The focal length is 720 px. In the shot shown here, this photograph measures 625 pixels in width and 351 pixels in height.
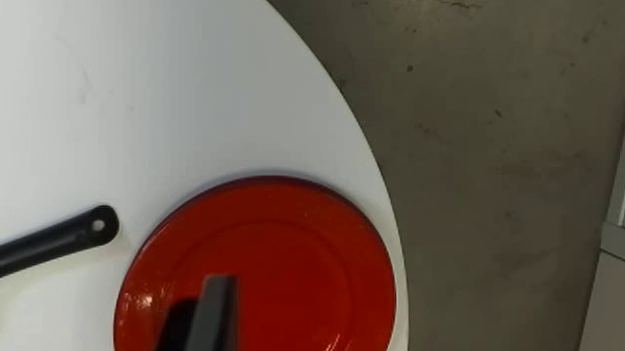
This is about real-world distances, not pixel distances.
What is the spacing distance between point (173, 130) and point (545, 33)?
1.045 meters

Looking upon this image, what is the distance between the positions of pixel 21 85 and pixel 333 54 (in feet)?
2.681

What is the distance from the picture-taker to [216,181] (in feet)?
2.026

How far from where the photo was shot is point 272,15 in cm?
60.5

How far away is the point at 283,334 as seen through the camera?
23.09 inches

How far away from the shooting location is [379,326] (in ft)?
1.896

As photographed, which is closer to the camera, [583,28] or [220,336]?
[220,336]

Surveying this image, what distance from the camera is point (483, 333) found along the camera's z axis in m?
1.551

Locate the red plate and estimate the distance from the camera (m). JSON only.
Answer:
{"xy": [306, 281], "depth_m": 0.586}

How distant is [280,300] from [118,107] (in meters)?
0.203

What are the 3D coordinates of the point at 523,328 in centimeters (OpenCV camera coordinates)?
(46.1, 33.6, 157.4)

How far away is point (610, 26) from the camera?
58.65 inches

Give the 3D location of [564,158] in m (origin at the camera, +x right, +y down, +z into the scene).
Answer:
(0.518, -0.034, 1.511)

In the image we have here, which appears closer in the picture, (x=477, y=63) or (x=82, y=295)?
(x=82, y=295)

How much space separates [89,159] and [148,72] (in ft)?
0.279

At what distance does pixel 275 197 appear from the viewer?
23.00 inches

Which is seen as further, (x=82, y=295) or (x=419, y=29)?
(x=419, y=29)

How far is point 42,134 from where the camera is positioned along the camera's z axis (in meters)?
0.571
